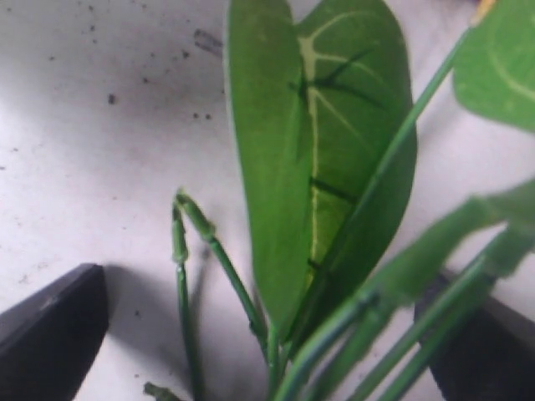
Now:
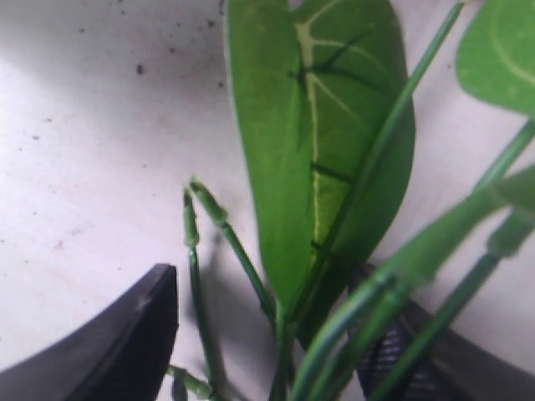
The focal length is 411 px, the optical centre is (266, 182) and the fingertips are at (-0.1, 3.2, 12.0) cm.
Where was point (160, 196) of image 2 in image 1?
[131, 229]
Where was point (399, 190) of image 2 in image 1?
[399, 211]
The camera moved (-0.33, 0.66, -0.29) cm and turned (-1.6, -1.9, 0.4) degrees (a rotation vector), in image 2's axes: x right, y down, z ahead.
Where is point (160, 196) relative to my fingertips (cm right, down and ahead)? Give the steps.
Match in image 1: (131, 229)
Lens distortion: small
Without the rotation = (131, 229) rotated by (1.6, 1.9, -0.4) degrees = (147, 218)
Shift in y = 218 - 196 = 22 px
Pixels from centre = 218 - 182 = 36 px
Depth = (focal length · move down - pixels from centre · move ahead) / shift = (411 · 0.66 - 36 · (-0.29)) / 22 = (271.26 - (-10.44)) / 22 = 281.7 / 22 = 12.8 cm
Right of the camera = (x - centre x) · depth / focal length = (160 - 266) · 12.8 / 411 = -3.3 cm
Down from the camera = (y - centre y) · depth / focal length = (196 - 182) · 12.8 / 411 = 0.4 cm
From the fingertips = (right, down, depth) - fingertips = (-3.3, 0.4, 12.8) - (-0.1, 3.2, 12.0) = (-3.2, -2.8, 0.8) cm
Between the fingers? no
